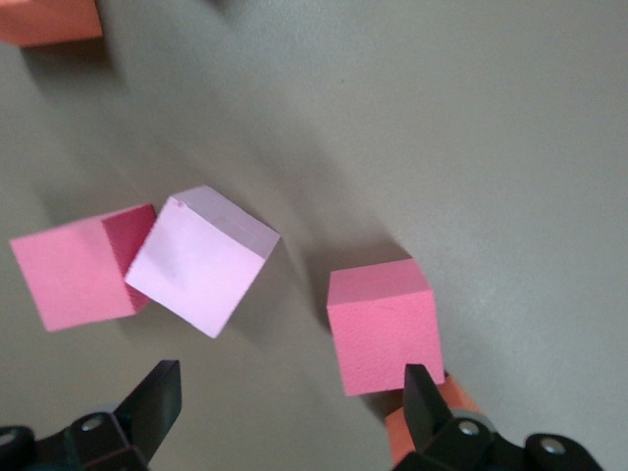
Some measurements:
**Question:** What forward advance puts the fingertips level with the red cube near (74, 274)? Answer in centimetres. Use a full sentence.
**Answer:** Along the gripper's pointing direction, the red cube near (74, 274) lies ahead of the fingertips by 5.9 centimetres.

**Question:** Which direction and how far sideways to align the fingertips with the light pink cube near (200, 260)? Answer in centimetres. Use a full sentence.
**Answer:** I need to move sideways to line up with the light pink cube near (200, 260), and the move is 5.5 centimetres left.

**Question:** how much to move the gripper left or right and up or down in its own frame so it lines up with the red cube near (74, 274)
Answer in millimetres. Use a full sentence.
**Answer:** To line the gripper up with the red cube near (74, 274) in its own frame, it should move 132 millimetres left and 37 millimetres up.

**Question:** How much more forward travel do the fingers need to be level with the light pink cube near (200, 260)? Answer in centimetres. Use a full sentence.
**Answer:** Along the tool axis, the light pink cube near (200, 260) sits beyond the tool tip by 5.4 centimetres.

